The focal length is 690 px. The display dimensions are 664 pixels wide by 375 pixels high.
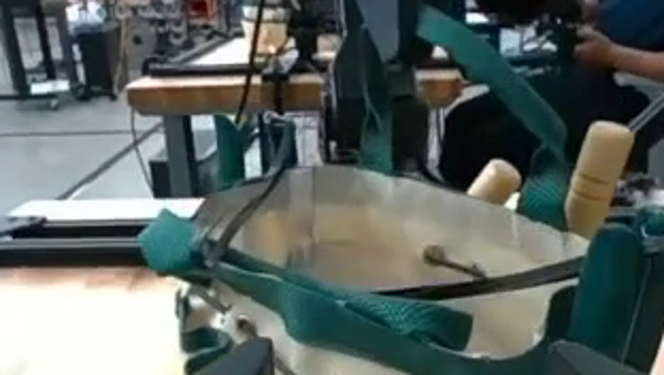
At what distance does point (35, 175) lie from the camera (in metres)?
3.87

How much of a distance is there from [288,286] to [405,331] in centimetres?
4.6

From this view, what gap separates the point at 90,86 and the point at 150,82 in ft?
13.11

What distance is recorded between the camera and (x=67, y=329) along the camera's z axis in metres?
0.52

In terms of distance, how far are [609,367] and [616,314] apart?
0.11 m

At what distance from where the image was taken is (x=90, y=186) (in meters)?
3.56

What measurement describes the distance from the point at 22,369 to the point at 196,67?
1415 millimetres

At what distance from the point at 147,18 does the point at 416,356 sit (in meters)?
5.21

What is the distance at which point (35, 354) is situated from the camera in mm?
485

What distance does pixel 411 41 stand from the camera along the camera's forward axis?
0.888 feet

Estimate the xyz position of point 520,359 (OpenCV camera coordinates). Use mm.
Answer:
(56, 50, 197)

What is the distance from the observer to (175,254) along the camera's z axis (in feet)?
0.90

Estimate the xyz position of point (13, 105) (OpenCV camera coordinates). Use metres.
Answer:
(-2.441, -0.617, 5.475)

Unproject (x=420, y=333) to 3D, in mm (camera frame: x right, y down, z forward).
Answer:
(27, 44, 206)

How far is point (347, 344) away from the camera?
0.22 m

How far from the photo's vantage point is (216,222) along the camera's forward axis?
0.29 m

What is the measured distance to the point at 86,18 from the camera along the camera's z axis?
204.61 inches
